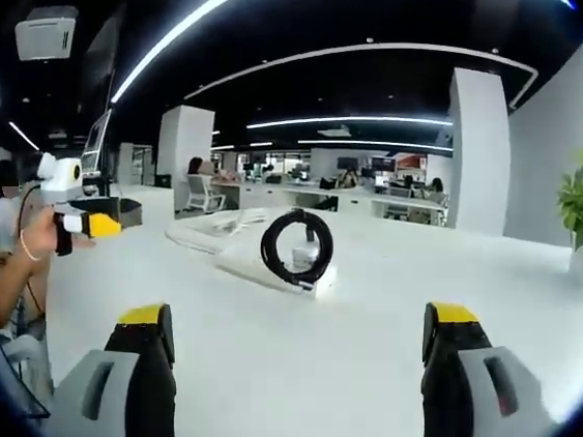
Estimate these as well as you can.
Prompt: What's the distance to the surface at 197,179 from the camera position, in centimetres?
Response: About 317 centimetres.

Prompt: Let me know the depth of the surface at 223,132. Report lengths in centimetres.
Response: About 522 centimetres.

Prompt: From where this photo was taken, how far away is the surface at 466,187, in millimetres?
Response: About 1915 millimetres.

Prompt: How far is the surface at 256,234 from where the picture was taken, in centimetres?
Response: About 63 centimetres.

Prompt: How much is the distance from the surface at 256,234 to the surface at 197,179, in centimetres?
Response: About 296 centimetres.

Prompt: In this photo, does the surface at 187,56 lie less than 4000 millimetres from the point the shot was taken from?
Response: Yep.

